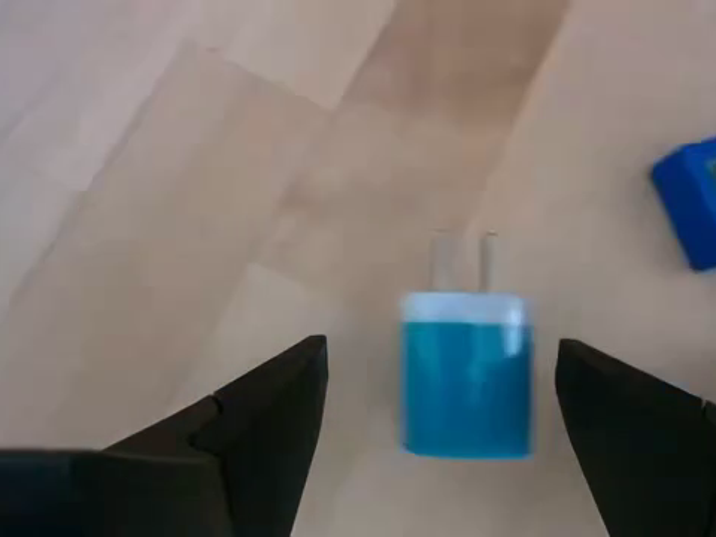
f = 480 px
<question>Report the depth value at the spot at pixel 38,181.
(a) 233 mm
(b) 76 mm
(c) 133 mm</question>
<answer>(c)</answer>
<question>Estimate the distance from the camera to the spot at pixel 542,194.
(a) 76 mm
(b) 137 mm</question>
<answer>(b)</answer>
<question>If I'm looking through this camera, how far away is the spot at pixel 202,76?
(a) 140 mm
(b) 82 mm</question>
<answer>(a)</answer>
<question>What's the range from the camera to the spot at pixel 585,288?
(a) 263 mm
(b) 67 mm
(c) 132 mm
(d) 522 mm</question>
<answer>(c)</answer>
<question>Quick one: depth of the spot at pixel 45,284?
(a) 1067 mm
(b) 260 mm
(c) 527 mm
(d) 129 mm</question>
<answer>(d)</answer>
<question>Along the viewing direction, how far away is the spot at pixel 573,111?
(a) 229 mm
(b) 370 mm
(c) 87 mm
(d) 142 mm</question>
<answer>(d)</answer>
